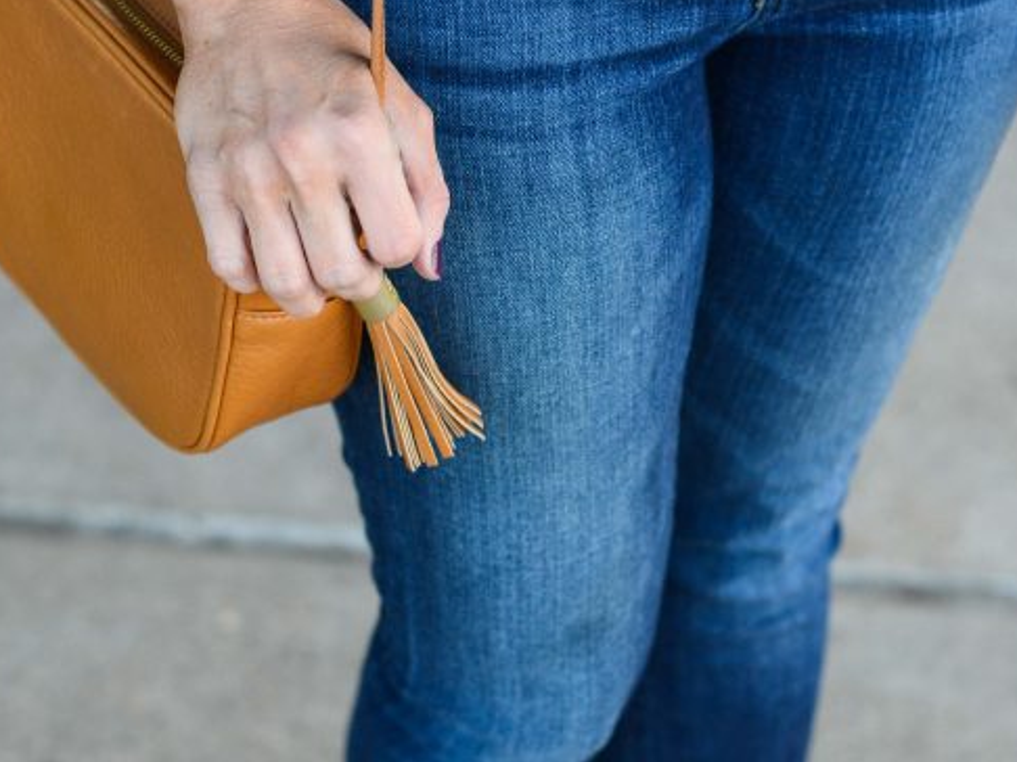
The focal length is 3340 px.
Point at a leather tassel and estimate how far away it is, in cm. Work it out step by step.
Location: (413, 384)
Edges: (377, 289), (440, 455)
Size in the image = √((440 - 377)² + (455 - 289)²) = 178 px
Actual size ≈ 7.4 cm
Depth = focal length × actual size / size in the image = 3340 × 7.4 / 178 = 138.9 cm
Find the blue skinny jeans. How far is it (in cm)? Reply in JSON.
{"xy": [666, 275], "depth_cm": 144.9}
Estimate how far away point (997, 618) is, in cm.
227.7
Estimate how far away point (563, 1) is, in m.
1.364
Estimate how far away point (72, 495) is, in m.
2.326
